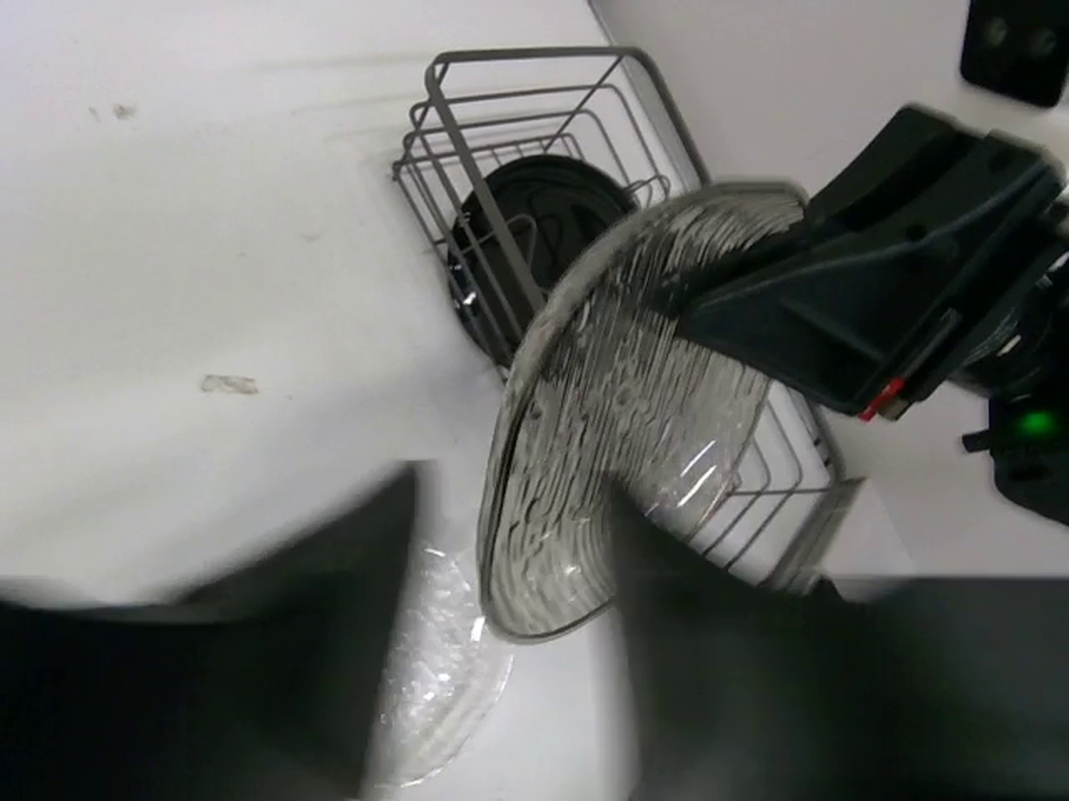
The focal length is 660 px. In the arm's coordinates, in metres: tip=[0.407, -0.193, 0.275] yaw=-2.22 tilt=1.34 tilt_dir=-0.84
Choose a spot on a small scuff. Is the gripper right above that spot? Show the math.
Small scuff: at (231, 384)
Spot straight below the gripper: (507, 479)
Offset right in the image ≈ -0.011 m
Offset up in the image ≈ 0.109 m
Image right, in the arm's axes = (cos(yaw), sin(yaw)) = (cos(-2.22), sin(-2.22)) = (-0.605, -0.797)
Image up, in the arm's axes = (-sin(yaw), cos(yaw)) = (0.797, -0.605)
Move = offset right × image right + offset up × image up = -0.011 × (-0.605, -0.797) + 0.109 × (0.797, -0.605) = (0.094, -0.057) m
New position = tip + move = (0.407, -0.193) + (0.094, -0.057) = (0.501, -0.250) m
Distance to move = √(0.094² + (-0.057)²) = 0.110 m
Lined up (within 0.02 m)? 0.110 ≥ 0.02, so no
